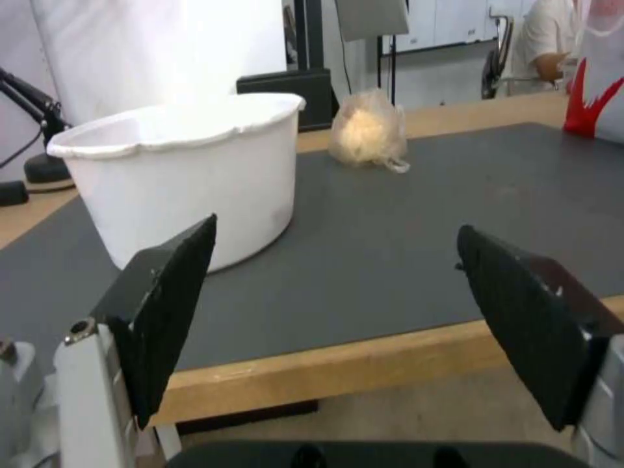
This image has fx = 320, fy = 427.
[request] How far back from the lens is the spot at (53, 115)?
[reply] The depth is 23.7 inches.
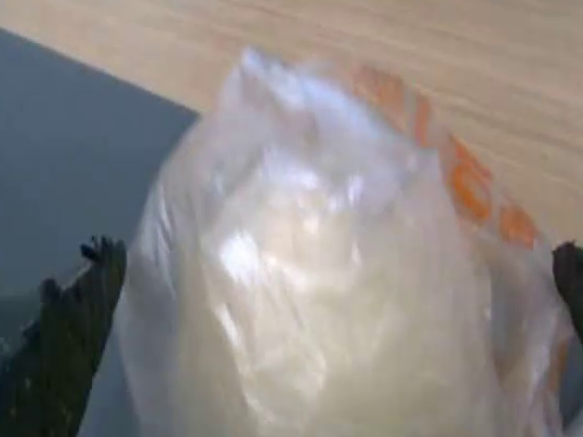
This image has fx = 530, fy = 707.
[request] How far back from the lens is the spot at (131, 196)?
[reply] The depth is 7.7 inches.
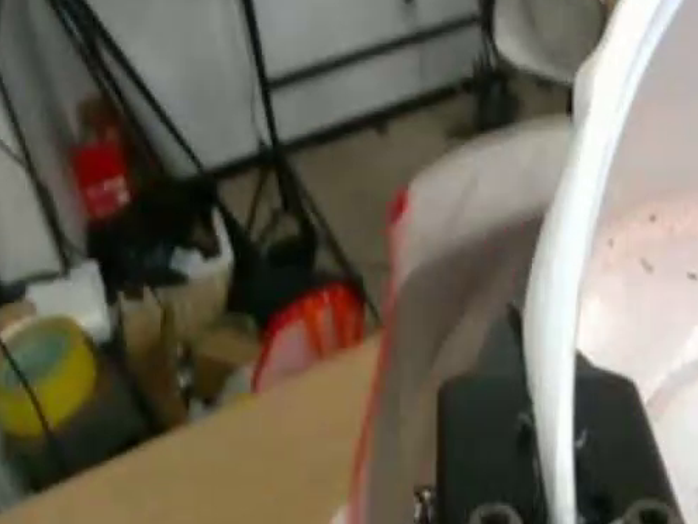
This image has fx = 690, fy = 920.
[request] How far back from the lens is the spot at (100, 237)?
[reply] The depth is 87.6 inches.
